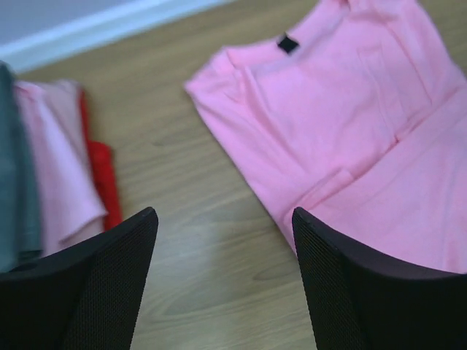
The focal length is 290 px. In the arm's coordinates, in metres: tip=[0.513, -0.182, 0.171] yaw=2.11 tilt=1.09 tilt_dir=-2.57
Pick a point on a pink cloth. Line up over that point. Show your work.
Pink cloth: at (305, 120)
Going straight down, the gripper lands at: (237, 226)
Gap right in the picture ~ 0.073 m
Gap up in the picture ~ 0.111 m
Picture right, in the arm's axes = (cos(yaw), sin(yaw)) = (cos(2.11), sin(2.11)) = (-0.513, 0.858)
Picture up, in the arm's axes = (-sin(yaw), cos(yaw)) = (-0.858, -0.513)
Move = gap right * picture right + gap up * picture up = 0.073 * (-0.513, 0.858) + 0.111 * (-0.858, -0.513) = (-0.133, 0.006) m
Target = tip + move = (0.513, -0.182) + (-0.133, 0.006) = (0.380, -0.176) m
Length of the move = sqrt((-0.133)**2 + 0.006**2) = 0.133 m
Lined up before moving (within 0.02 m)? 0.133 >= 0.02, so no
